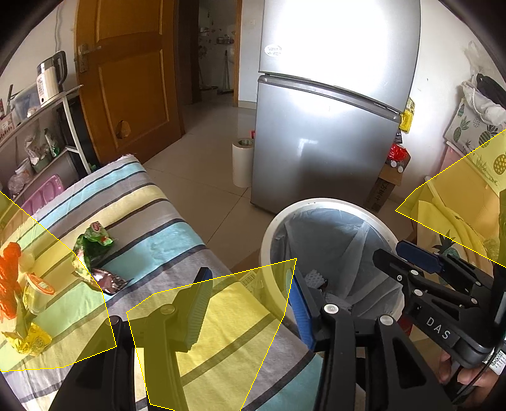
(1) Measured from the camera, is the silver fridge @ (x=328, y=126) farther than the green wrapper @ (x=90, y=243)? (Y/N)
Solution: Y
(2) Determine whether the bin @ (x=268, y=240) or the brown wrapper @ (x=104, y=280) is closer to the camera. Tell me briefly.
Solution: The brown wrapper sits closer.
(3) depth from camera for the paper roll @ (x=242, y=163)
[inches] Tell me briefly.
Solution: Close to 37.6 inches.
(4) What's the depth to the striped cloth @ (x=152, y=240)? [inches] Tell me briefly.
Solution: Somewhere near 8.0 inches.
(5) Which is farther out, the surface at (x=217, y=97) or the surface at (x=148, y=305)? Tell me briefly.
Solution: The surface at (x=217, y=97) is the more distant one.
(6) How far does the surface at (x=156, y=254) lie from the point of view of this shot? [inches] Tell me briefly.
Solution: I'd estimate 7.5 inches.
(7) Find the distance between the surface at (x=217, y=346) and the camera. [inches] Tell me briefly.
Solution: That's 5.4 inches.
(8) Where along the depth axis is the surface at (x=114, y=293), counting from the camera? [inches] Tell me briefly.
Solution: Estimated at 5.8 inches.
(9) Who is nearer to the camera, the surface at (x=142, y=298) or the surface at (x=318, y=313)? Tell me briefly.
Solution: That's the surface at (x=318, y=313).
